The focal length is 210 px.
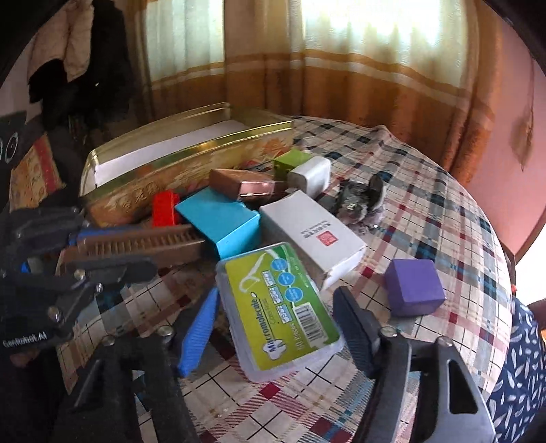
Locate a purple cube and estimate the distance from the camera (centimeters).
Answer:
[413, 286], 11.4 centimeters

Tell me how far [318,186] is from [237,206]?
0.086m

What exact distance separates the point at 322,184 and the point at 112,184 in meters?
0.206

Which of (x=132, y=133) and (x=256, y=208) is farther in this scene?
(x=132, y=133)

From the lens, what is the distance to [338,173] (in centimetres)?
25.2

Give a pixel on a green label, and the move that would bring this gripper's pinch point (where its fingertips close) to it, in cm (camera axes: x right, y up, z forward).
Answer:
(276, 307), offset (0.0, -0.1, -2.4)

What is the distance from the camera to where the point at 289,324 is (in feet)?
0.323

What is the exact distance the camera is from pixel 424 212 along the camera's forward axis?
19.5 cm

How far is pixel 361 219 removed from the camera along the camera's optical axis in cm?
15.6

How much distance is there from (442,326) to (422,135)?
2.114ft

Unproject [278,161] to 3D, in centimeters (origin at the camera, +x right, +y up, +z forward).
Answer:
(0.3, 7.7, 21.2)

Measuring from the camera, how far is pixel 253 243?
0.162 m

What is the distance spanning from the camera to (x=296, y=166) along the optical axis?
0.201m

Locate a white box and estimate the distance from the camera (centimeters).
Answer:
(311, 235), 14.1 centimeters

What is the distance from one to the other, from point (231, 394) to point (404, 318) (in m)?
0.118

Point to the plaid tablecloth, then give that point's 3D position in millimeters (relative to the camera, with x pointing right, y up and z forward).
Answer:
(427, 211), at (175, 27, 195)

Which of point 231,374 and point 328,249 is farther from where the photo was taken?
point 328,249

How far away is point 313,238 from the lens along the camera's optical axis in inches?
5.47

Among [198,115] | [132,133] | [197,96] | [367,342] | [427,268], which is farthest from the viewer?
[197,96]

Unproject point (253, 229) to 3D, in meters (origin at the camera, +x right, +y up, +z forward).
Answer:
(-0.016, 0.004, 0.154)

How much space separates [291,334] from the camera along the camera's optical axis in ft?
0.311
